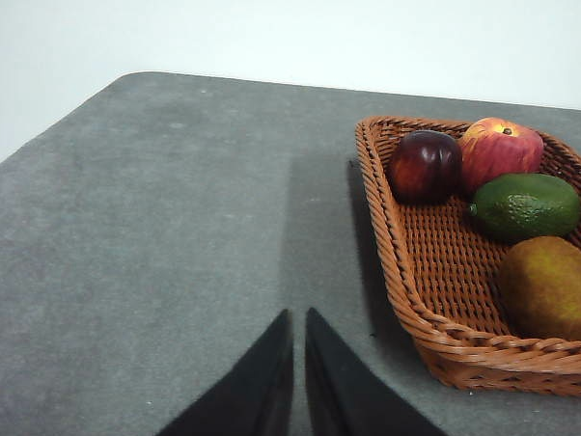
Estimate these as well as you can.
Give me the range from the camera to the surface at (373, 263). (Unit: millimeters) Close to 331 millimeters.
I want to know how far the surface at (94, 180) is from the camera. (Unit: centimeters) Looks like 40.6 centimeters.
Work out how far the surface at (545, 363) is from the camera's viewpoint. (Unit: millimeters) Maybe 190 millimeters.
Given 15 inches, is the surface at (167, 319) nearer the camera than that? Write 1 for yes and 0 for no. 1
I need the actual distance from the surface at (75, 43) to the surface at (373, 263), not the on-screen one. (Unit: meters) Looks like 0.602 meters.
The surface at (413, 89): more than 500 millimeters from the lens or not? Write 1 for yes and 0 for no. 1
